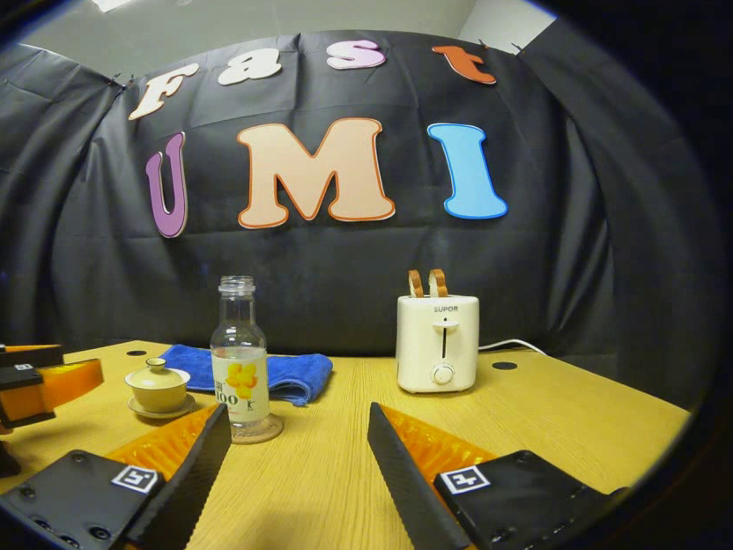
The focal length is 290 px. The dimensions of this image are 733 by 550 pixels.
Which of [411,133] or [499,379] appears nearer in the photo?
[499,379]

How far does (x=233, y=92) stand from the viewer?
2.162 feet

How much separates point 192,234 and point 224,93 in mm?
573

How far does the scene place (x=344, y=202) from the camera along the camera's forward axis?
63.9cm

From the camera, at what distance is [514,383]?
0.412m

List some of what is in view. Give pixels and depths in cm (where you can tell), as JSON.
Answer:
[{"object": "cloth", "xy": [292, 374]}, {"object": "round coaster", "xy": [261, 430], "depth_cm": 25.6}, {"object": "bottle", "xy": [240, 352], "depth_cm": 24.8}, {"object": "toaster", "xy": [438, 344], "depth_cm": 39.6}, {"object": "teacup", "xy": [157, 386], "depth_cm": 23.3}]

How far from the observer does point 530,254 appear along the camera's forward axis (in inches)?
24.60

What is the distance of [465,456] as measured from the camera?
3.42 inches

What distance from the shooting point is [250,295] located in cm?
27.6

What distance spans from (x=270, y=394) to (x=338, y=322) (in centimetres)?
29.7

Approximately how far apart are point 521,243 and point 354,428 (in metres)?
0.602

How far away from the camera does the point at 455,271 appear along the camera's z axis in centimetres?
63.4

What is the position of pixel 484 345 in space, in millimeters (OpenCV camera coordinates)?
(301, 189, 638)

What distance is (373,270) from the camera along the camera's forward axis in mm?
642

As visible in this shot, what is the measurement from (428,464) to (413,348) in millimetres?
332

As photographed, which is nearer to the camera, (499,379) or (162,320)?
(499,379)

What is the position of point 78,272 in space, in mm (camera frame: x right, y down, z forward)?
(-841, -23, 500)

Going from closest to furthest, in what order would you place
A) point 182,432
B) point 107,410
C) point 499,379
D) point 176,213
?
point 182,432
point 107,410
point 499,379
point 176,213
